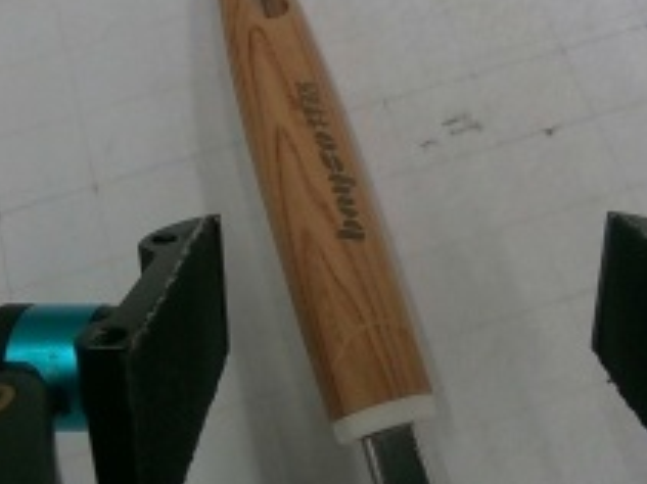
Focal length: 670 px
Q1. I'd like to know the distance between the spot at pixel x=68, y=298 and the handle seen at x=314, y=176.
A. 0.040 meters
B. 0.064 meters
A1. B

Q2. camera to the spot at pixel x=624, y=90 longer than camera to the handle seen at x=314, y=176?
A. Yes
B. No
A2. A

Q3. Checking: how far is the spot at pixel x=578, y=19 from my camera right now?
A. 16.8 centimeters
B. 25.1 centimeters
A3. A

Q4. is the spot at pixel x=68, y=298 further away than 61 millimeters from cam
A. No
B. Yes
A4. B

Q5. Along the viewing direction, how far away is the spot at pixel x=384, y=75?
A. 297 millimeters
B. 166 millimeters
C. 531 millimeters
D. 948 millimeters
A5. B

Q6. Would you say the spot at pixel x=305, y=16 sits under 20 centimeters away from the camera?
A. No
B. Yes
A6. B

